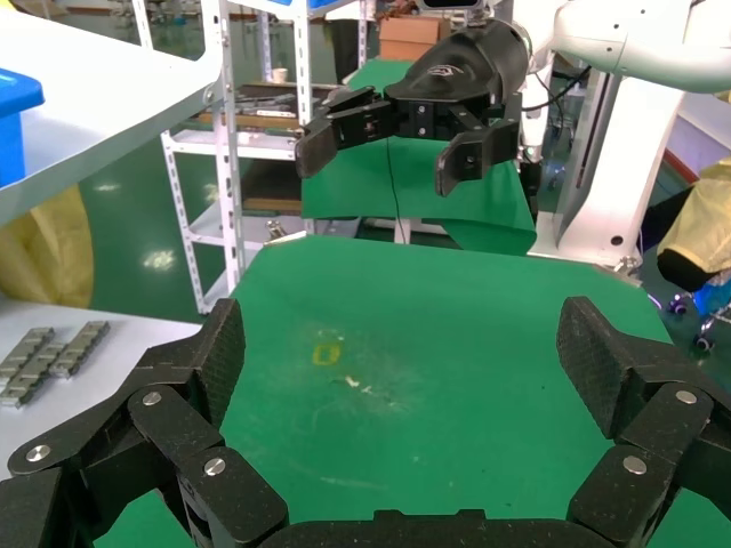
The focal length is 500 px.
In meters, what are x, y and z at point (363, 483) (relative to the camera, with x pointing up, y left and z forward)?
(-0.209, 0.002, 0.490)

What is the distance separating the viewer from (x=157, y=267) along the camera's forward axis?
227.9 cm

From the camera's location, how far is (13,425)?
0.595m

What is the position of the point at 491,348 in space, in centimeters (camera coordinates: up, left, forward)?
(-10.0, -16.8, 66.2)

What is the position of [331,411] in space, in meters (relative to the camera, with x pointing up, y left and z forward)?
(-0.155, 0.038, 0.559)

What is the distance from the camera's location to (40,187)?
34.8 cm

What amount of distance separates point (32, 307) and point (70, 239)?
12.9 centimetres

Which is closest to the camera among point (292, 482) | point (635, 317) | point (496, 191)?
point (292, 482)

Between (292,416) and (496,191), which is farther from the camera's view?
(496,191)

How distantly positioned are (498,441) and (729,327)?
98.58 inches

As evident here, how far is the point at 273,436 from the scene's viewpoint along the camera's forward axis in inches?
20.74

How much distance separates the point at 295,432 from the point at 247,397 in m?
0.074

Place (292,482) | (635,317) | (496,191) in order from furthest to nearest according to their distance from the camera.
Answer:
(496,191)
(635,317)
(292,482)

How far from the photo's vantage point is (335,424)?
1.789ft

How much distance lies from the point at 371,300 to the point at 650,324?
1.378ft

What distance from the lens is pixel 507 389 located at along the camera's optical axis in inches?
23.76

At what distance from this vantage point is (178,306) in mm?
2075

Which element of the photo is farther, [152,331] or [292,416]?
[152,331]

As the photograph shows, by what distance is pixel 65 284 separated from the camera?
32.61 inches

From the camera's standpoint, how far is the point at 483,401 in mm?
587

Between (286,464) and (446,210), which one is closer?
(286,464)

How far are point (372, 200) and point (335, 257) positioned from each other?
718 millimetres

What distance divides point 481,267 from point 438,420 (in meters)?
0.335
